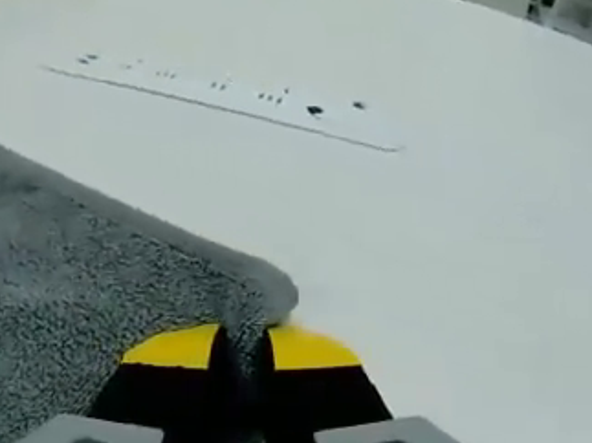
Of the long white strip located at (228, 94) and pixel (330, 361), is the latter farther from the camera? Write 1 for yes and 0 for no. 0
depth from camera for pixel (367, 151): 21.6 centimeters.
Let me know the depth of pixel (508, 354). 13.3 centimeters.
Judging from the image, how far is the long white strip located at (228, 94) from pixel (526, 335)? 22.6 centimeters.
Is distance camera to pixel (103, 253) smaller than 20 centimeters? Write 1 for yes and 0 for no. 1
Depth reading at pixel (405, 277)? 15.6 centimeters.
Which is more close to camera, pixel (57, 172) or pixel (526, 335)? Pixel (526, 335).
